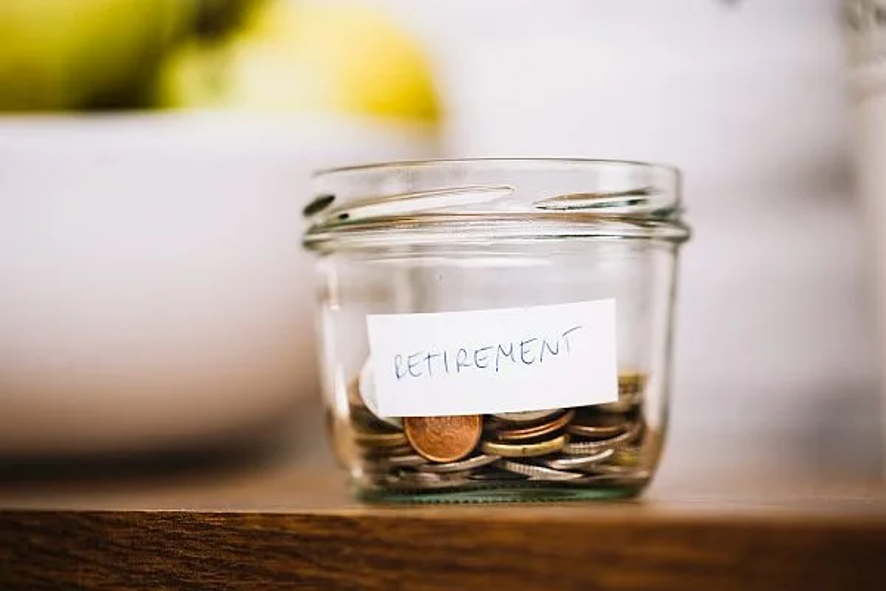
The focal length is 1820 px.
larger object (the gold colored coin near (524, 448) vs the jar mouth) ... the jar mouth
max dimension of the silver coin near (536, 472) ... 2 centimetres
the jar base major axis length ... 7 centimetres
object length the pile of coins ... 7 centimetres
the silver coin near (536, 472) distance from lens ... 43 centimetres
